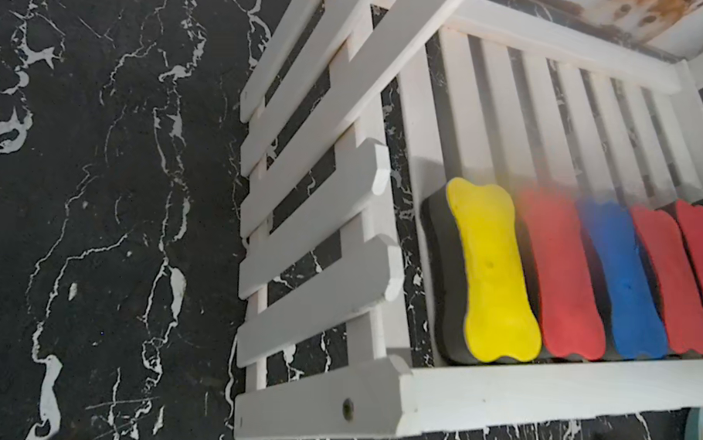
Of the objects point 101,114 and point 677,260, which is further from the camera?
point 101,114

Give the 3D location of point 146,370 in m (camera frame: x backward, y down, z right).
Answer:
(-0.285, 0.074, -0.110)

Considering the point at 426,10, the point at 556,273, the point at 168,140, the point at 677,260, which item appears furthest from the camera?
the point at 168,140

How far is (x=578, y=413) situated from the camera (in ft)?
0.727

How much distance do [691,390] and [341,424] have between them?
180 mm

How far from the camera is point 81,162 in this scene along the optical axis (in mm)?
300

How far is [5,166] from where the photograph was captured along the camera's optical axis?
0.921 feet

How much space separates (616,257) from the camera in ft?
0.791

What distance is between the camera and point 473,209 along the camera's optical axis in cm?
21.2

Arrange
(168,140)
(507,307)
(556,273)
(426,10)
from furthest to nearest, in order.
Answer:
1. (168,140)
2. (556,273)
3. (507,307)
4. (426,10)

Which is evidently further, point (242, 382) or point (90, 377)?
point (242, 382)

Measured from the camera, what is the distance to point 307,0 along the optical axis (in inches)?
10.15

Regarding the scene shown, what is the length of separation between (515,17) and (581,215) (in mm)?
124

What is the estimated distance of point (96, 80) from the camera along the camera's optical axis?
319 mm

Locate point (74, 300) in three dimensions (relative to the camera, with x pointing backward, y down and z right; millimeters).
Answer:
(-278, 39, -147)

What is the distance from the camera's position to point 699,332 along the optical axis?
0.257 metres

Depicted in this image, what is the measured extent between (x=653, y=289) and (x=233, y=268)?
22.6 centimetres

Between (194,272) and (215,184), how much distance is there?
55mm

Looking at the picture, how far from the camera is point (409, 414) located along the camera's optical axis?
0.161 metres

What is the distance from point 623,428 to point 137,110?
0.424 m

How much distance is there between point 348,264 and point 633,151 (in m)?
0.228

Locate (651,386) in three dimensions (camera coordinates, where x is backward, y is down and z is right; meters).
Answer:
(-0.243, 0.069, 0.135)

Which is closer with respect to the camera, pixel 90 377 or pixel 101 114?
pixel 90 377
